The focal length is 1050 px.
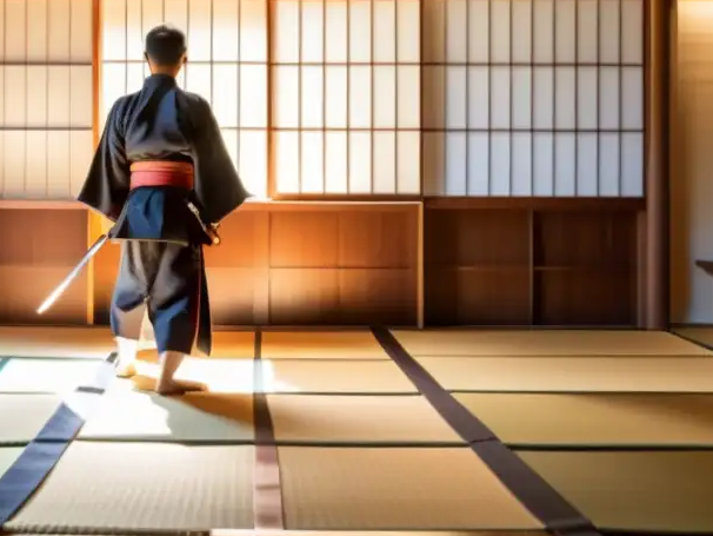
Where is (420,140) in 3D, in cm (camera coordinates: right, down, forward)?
(36, -71, 590)

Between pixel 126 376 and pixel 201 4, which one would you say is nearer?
pixel 126 376

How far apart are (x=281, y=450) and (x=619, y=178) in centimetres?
358

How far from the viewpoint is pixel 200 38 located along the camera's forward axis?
5.80 m

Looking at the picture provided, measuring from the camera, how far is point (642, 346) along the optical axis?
212 inches

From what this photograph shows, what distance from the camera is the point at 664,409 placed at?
3.83 m

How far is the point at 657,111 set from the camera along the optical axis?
5.95m

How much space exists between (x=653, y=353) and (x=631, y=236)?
1.15m

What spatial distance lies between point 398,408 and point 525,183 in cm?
260

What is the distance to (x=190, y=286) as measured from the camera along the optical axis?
13.0ft

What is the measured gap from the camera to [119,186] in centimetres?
417

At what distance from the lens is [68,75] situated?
19.0 ft

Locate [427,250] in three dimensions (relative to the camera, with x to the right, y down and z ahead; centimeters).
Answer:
(40, -10, 600)

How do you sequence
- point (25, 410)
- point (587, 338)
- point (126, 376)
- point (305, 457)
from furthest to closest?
point (587, 338), point (126, 376), point (25, 410), point (305, 457)

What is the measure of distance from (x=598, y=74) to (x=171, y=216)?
10.1 ft

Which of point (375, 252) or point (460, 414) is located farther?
point (375, 252)

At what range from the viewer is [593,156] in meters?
6.04

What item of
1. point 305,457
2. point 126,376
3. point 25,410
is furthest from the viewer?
point 126,376

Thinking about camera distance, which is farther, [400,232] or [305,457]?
[400,232]

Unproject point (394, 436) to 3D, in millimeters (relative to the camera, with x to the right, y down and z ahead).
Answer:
(115, 518, 3300)

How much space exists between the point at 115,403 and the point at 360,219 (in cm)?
248

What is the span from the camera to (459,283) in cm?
605

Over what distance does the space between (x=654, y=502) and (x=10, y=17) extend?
14.9 feet
